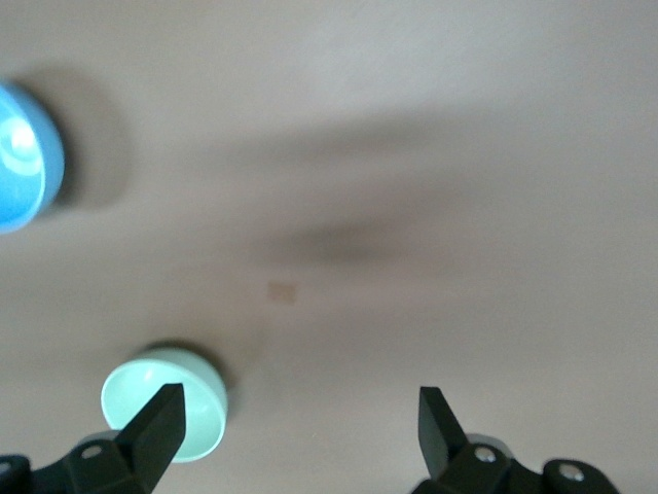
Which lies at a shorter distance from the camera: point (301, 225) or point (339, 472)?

point (301, 225)

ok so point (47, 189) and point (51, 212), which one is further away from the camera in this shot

point (51, 212)

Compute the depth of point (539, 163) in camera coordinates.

roughly 33.3 cm

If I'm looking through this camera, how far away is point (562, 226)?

roughly 34.9 cm

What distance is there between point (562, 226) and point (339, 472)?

roughly 38.0 cm

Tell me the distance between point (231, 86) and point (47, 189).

roughly 18.5 cm

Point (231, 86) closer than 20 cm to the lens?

nope

